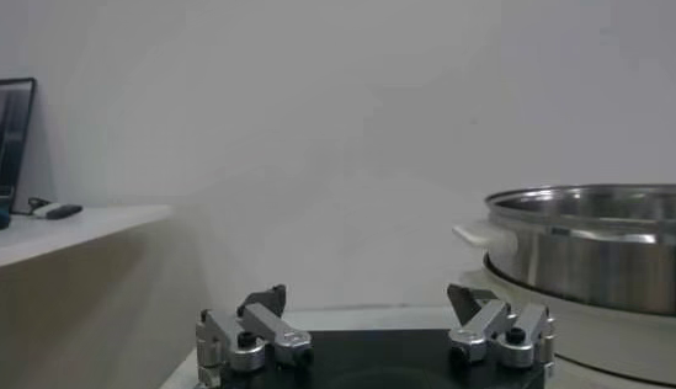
**Is the point at <291, 69> nearer to the camera than the steamer located at <621, 250>, or the other way round? Tell me briefly.**
the steamer located at <621, 250>

**What depth would a depth sensor at the camera report for the point at <296, 352>? Tell me briefly.**
Looks like 0.161 meters.

**Distance of the point at <219, 104> from the lens? Tell me briefly.**
0.706 meters, roughly.

**what is distance of the point at <283, 184> to the camera
Tell me briefly.**
Roughly 0.716 meters.

**Depth check: which is nearer the camera, the point at <567, 49> or the point at <590, 296>? Tell me briefly.**
Looks like the point at <590, 296>.

**Checking: how far is the point at <76, 368> from my camera right now? Answer in a sentence.**
I'd say 0.773 meters.

